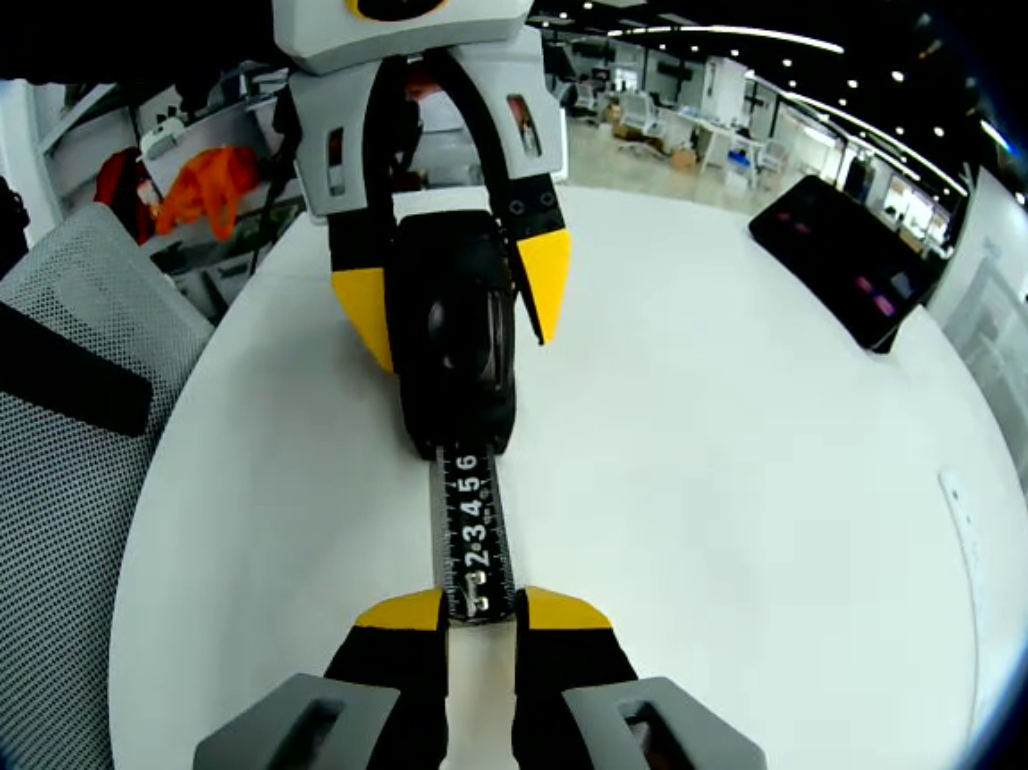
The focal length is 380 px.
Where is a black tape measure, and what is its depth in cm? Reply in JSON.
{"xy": [472, 533], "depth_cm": 13.1}
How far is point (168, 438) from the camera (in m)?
0.18
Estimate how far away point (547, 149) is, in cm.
11.6
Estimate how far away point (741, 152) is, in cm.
258.2
